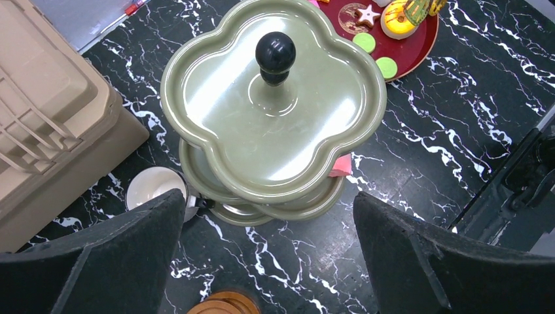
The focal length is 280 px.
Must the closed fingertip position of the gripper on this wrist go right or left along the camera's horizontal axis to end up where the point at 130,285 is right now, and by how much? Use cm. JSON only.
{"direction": "left", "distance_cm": 4.5}

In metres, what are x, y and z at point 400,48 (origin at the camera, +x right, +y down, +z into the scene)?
(0.247, -0.214, 0.542)

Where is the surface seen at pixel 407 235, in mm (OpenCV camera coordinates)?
(43, 24, 90)

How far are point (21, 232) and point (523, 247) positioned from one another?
2.669 ft

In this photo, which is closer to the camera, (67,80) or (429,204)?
(67,80)

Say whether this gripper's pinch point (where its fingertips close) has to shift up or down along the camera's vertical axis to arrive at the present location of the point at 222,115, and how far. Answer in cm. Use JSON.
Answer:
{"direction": "up", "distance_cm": 5.8}

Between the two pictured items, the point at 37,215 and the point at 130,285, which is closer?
the point at 130,285

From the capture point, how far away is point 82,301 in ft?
0.230

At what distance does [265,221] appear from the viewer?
470mm

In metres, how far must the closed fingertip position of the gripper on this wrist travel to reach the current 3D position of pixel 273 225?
0.346

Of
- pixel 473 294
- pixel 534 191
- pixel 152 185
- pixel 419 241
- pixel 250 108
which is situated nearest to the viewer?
pixel 473 294

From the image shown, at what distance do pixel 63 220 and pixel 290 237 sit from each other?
38.8 cm

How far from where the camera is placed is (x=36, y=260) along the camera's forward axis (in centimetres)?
5.7

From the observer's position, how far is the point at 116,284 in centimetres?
8.5

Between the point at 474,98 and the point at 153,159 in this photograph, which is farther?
the point at 474,98

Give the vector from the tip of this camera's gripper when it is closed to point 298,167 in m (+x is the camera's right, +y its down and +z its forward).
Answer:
(0.026, -0.011, 0.100)

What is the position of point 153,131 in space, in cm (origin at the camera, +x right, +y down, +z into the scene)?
(-21.4, -5.2, 50.9)

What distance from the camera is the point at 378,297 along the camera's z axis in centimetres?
11.6

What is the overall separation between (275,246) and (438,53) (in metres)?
0.481

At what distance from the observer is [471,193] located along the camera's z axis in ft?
1.635

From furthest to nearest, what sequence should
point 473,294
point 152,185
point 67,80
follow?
point 152,185 > point 67,80 > point 473,294

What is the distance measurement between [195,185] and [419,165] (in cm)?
39.5

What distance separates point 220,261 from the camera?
47.0 centimetres

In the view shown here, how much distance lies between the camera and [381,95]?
0.836 ft

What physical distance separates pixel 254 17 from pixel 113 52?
1.280 feet

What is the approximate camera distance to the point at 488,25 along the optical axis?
22.09 inches

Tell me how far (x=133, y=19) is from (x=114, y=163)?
291 mm
